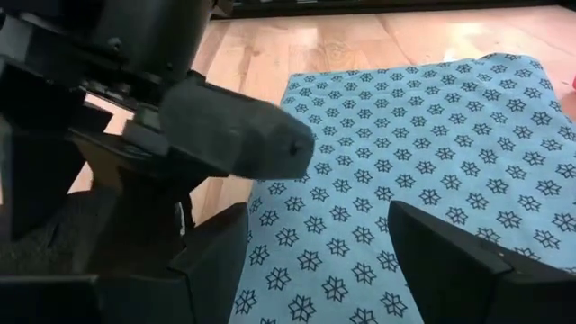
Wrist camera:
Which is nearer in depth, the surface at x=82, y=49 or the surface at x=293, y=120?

surface at x=293, y=120

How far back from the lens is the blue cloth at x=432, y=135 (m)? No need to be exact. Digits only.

0.16

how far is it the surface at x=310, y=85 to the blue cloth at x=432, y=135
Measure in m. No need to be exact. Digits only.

0.09

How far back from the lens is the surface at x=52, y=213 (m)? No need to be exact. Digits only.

0.14

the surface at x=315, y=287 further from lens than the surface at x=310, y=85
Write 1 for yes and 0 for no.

0

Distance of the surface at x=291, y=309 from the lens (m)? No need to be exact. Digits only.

0.10

